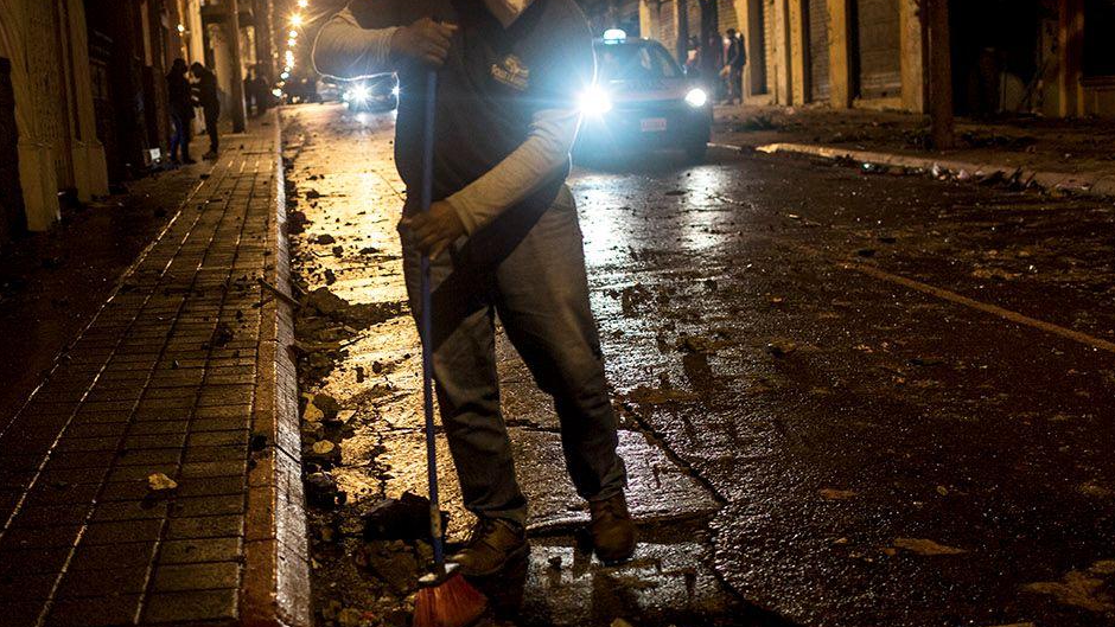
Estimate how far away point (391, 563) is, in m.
4.281
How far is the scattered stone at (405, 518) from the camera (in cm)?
449.2
